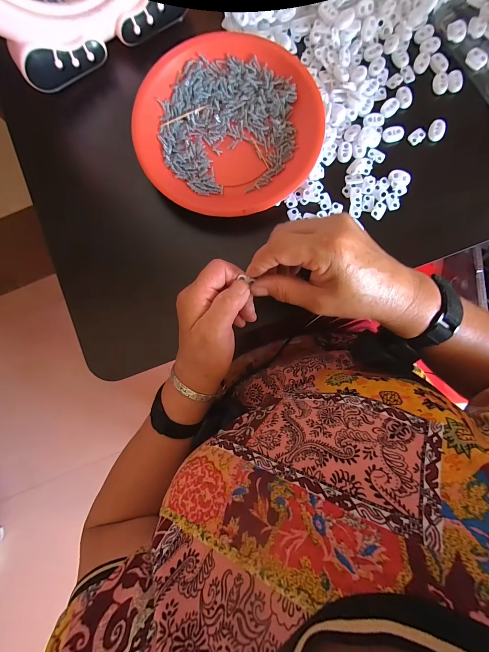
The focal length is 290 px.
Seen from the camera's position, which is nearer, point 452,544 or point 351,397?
point 452,544

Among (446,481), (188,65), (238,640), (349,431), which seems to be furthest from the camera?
(188,65)

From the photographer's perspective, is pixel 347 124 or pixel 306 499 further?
pixel 347 124

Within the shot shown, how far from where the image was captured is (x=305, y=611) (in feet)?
0.467

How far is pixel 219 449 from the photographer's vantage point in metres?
0.234

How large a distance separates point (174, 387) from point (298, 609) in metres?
0.174

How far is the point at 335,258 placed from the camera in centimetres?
19.9

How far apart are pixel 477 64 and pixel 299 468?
460 millimetres

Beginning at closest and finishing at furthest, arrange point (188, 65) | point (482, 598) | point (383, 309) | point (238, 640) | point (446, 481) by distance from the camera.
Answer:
point (482, 598)
point (238, 640)
point (446, 481)
point (383, 309)
point (188, 65)

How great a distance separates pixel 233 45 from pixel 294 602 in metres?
0.472

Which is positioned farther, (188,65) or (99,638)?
(188,65)

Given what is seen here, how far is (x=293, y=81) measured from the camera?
30.3 centimetres

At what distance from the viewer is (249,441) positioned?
23.2 centimetres

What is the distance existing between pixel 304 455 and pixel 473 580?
0.332 ft

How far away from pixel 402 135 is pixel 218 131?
201 millimetres

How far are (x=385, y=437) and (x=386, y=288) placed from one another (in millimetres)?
108

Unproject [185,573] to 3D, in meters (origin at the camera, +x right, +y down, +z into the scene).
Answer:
(-0.037, 0.155, 0.179)

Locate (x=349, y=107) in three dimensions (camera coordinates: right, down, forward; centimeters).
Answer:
(11.5, -23.9, 31.3)

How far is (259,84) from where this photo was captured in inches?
12.28

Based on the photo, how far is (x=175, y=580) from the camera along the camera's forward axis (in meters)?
0.175

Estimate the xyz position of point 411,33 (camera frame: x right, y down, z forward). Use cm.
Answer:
(18.6, -32.4, 31.7)

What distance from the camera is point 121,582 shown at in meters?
0.201

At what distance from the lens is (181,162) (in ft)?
1.023
